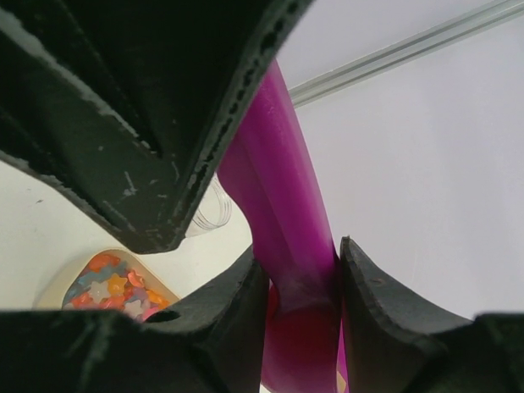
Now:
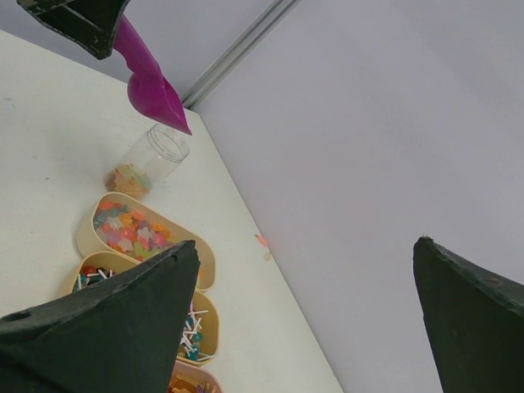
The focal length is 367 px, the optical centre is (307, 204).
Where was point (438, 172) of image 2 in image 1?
hidden
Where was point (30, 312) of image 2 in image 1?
on the gripper
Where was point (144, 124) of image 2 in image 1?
hidden
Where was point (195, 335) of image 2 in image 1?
out of view
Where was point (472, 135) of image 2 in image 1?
out of view
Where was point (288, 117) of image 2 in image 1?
[362, 182]
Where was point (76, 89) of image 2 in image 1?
hidden
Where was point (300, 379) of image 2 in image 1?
out of view
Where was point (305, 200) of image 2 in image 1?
hidden
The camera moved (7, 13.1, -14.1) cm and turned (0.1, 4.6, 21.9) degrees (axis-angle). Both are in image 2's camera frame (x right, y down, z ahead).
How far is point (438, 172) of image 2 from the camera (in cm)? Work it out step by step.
Match in image 1: hidden, so can't triangulate
Depth by eye ≈ 66.3 cm
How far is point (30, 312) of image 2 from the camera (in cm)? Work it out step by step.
Match in image 1: it moves with the camera, so can't triangulate
Depth by eye ≈ 7.8 cm
